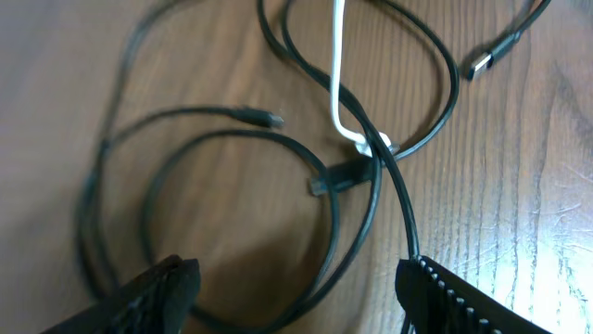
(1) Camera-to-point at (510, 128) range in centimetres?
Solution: 18.3
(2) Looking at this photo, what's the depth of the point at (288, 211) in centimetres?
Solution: 18.5
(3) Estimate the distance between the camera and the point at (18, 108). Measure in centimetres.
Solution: 24.1
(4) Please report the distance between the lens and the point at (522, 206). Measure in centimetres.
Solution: 16.8
